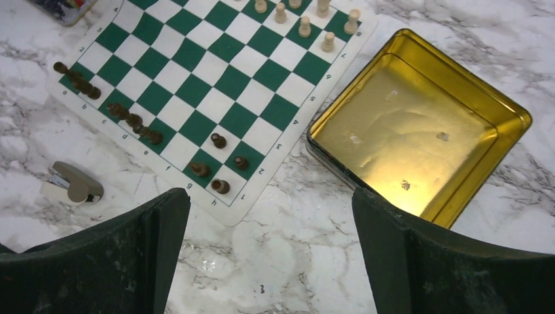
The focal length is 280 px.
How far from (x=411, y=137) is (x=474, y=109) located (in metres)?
0.08

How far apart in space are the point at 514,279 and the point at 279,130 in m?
0.31

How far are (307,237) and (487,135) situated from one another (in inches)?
9.65

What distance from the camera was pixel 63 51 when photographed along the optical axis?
39.5 cm

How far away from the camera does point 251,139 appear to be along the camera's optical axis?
1.158 feet

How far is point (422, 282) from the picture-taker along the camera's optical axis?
0.08m

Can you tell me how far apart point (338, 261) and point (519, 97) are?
0.986 feet

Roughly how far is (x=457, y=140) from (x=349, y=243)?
0.18m

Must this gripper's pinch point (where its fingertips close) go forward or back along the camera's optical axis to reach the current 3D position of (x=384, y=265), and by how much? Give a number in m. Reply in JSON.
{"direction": "back", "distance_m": 0.045}

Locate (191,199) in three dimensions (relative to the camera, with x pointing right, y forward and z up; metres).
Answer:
(-0.106, 0.342, -0.049)

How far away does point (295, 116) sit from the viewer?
355 mm

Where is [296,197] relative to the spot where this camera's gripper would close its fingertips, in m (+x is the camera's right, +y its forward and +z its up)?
(0.026, 0.188, -0.027)

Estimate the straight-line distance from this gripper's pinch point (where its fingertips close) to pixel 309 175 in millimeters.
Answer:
197

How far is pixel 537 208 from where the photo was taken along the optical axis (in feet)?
1.05

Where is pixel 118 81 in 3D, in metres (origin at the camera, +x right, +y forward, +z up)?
(-0.216, 0.380, 0.104)

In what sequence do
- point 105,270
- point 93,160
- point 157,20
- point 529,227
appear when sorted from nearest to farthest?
point 105,270 < point 529,227 < point 93,160 < point 157,20

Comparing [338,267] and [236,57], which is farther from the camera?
[236,57]

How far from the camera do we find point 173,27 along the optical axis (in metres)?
0.39

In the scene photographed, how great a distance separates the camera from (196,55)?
1.246ft

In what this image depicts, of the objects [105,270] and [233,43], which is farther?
[233,43]

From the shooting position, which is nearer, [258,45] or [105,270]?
[105,270]

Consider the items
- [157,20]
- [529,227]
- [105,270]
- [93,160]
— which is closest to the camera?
[105,270]

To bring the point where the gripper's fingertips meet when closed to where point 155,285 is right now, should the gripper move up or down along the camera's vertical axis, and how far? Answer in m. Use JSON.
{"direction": "down", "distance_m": 0.031}

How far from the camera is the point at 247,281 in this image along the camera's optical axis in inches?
12.64

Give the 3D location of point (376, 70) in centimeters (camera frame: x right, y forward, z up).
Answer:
(12.3, 35.8, 11.2)

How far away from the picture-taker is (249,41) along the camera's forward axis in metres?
0.38

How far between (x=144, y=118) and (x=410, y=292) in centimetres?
36.6
